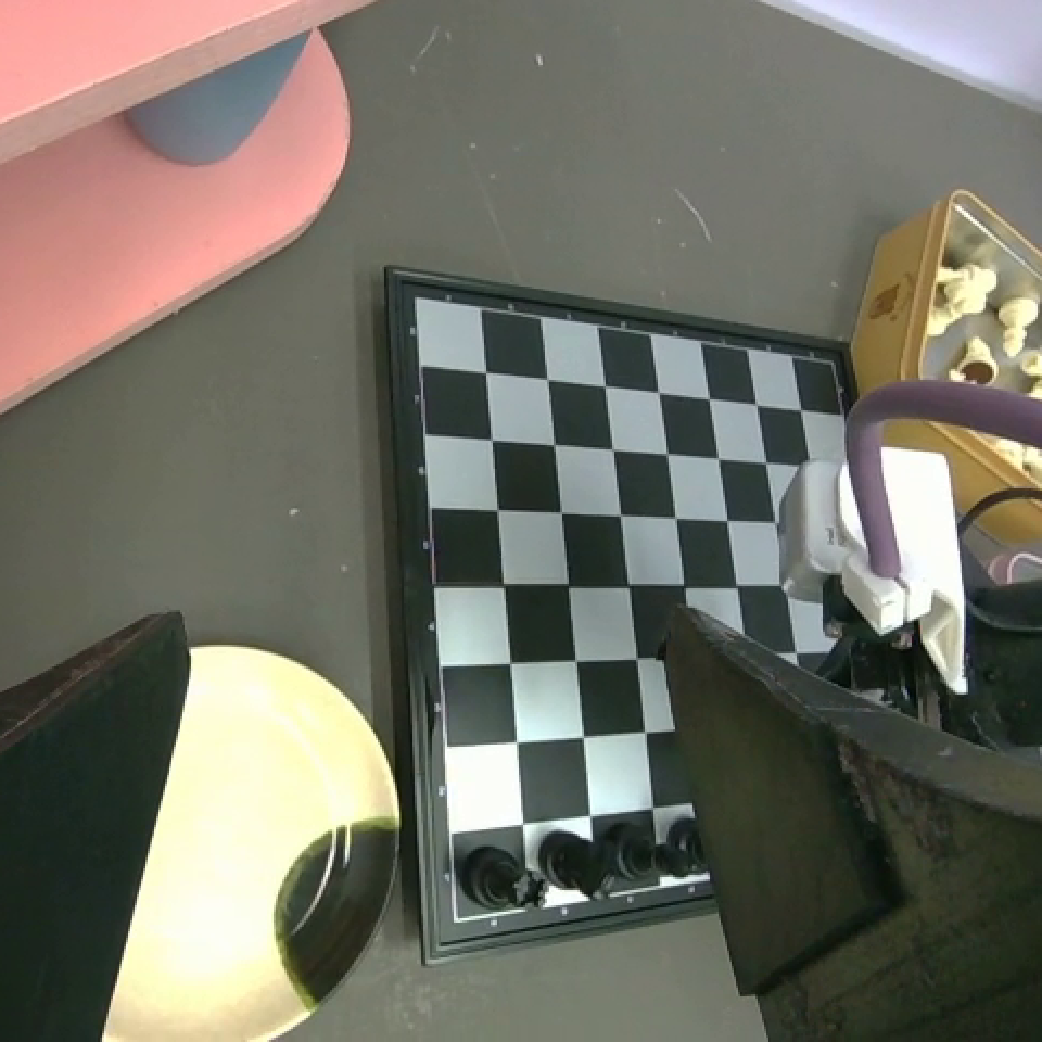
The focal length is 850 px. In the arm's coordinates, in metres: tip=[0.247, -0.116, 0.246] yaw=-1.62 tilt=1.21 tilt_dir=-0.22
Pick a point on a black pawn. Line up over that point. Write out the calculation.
Black pawn: at (500, 884)
Where the gripper would land: (198, 718)
Error right in the image ~ 0.124 m
Error up in the image ~ -0.066 m
Image right, in the arm's axes = (cos(yaw), sin(yaw)) = (cos(-1.62), sin(-1.62)) = (-0.049, -0.999)
Image up, in the arm's axes = (-sin(yaw), cos(yaw)) = (0.999, -0.049)
Move = error right * image right + error up * image up = 0.124 * (-0.049, -0.999) + (-0.066) * (0.999, -0.049) = (-0.072, -0.121) m
Goal = tip + move = (0.247, -0.116) + (-0.072, -0.121) = (0.175, -0.237) m
Length of the move = sqrt((-0.072)**2 + (-0.121)**2) = 0.141 m
Lined up before the move (within 0.02 m)? 0.141 >= 0.02, so no
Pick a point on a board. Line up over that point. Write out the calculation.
Board: at (602, 454)
Where the gripper would land: (198, 718)
Error right in the image ~ 0.190 m
Error up in the image ~ 0.138 m
Image right, in the arm's axes = (cos(yaw), sin(yaw)) = (cos(-1.62), sin(-1.62)) = (-0.049, -0.999)
Image up, in the arm's axes = (-sin(yaw), cos(yaw)) = (0.999, -0.049)
Move = error right * image right + error up * image up = 0.190 * (-0.049, -0.999) + 0.138 * (0.999, -0.049) = (0.129, -0.197) m
Goal = tip + move = (0.247, -0.116) + (0.129, -0.197) = (0.376, -0.313) m
Length of the move = sqrt(0.129**2 + (-0.197)**2) = 0.235 m
Lined up before the move (within 0.02 m)? 0.235 >= 0.02, so no
